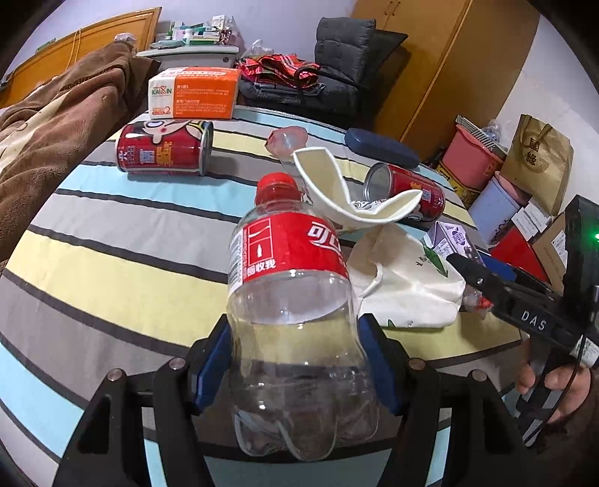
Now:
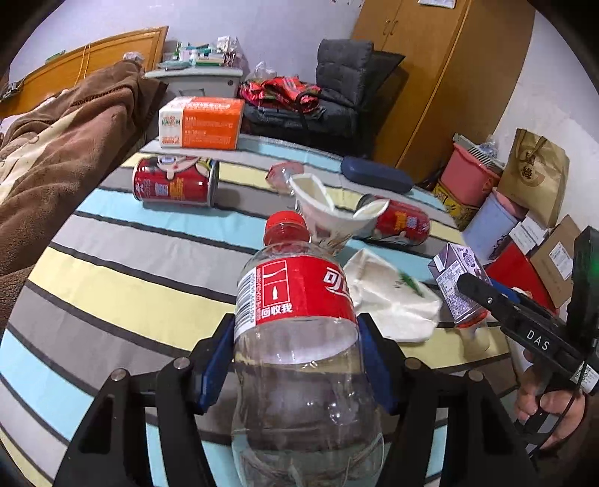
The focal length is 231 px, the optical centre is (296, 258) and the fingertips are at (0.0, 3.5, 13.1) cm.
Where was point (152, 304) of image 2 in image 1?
[133, 286]
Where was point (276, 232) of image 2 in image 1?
[265, 194]
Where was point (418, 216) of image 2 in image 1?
[433, 190]
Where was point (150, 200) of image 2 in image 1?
[135, 170]
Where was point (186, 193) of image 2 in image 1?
[174, 159]
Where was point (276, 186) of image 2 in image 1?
[276, 153]
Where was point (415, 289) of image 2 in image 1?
[440, 266]
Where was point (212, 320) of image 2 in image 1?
[203, 302]
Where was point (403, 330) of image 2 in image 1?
[424, 312]
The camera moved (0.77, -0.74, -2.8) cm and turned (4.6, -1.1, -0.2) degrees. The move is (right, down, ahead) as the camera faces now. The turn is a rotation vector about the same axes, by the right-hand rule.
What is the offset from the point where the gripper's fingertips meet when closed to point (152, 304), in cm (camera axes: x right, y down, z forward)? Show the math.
In image 1: (133, 286)
Lens distortion: too large to triangulate
Depth ≈ 14.2 cm
Right of the camera ≈ -10.5 cm
Down from the camera ≈ 3.4 cm
From the fingertips = (right, down, depth) - fingertips = (-10.5, 3.4, 14.2) - (0.0, 3.5, 13.1) = (-10.5, -0.1, 1.1) cm
Between the fingers? no
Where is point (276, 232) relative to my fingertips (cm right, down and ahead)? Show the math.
In image 1: (265, 194)
Lens distortion: too large to triangulate
Depth ≈ 14.1 cm
Right of the camera = (x - centre x) × depth / focal length = (276 - 296) × 14.1 / 231 = -1.2 cm
Down from the camera = (y - centre y) × depth / focal length = (232 - 258) × 14.1 / 231 = -1.6 cm
From the fingertips = (right, down, depth) - fingertips = (-1.2, -1.6, 14.1) - (0.0, 3.5, 13.1) = (-1.2, -5.1, 1.0) cm
Between the fingers? no
